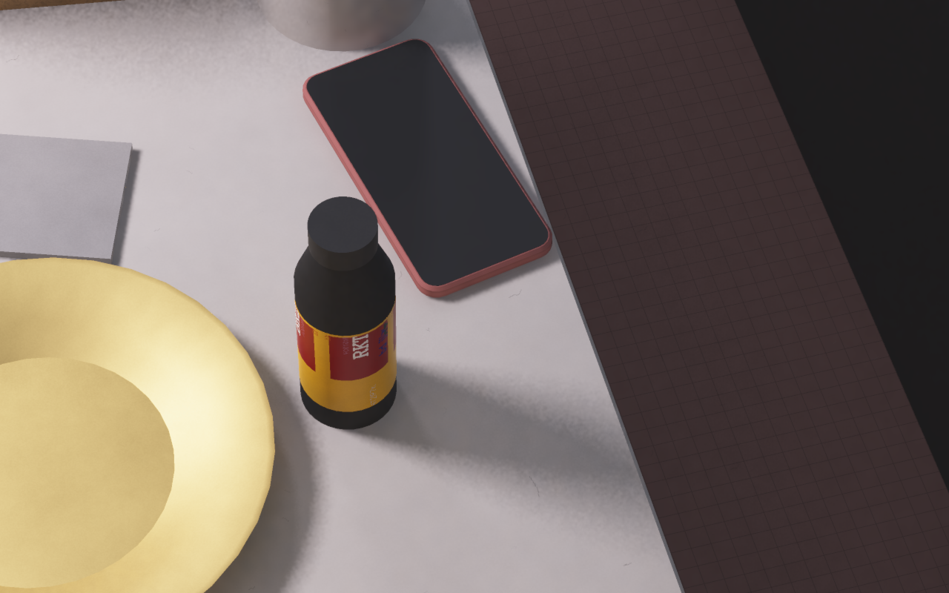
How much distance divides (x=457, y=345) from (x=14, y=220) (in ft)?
0.727

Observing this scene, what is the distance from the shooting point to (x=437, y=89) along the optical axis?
1410mm

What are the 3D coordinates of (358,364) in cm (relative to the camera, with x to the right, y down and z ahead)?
(-5.1, 3.0, 126.2)

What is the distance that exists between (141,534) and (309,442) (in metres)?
0.089

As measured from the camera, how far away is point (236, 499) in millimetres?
1262

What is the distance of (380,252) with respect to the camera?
123.2cm

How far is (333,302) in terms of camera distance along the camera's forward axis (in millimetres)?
1228

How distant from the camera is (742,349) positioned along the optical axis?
6.806 feet

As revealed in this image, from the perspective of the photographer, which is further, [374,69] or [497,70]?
[497,70]

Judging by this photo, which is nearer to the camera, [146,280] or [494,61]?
[146,280]

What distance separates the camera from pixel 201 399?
1.299 m

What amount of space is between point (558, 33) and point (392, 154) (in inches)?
34.55

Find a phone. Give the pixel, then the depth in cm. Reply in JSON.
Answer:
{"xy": [427, 167], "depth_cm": 138.2}

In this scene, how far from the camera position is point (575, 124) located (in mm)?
2194

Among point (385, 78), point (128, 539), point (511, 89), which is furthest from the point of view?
point (511, 89)

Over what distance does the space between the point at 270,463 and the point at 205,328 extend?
0.265 feet

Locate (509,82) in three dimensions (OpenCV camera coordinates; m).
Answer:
(0.027, -0.166, 2.217)

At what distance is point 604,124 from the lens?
2.194 meters
